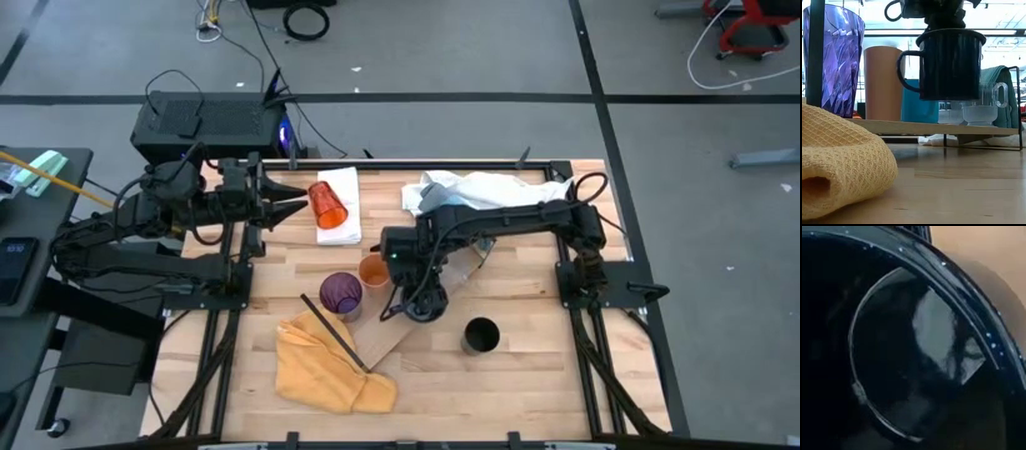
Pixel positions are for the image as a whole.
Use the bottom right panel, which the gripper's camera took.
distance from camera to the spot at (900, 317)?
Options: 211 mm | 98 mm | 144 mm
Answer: 144 mm
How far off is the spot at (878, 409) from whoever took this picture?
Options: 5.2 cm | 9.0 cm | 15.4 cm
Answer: 15.4 cm
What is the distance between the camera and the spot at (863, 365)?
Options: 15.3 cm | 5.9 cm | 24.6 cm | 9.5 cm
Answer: 15.3 cm
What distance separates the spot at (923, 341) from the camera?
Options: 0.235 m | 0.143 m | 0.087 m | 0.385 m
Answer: 0.143 m
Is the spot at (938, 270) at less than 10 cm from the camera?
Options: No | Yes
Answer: Yes
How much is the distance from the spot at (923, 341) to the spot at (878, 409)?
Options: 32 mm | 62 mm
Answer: 32 mm
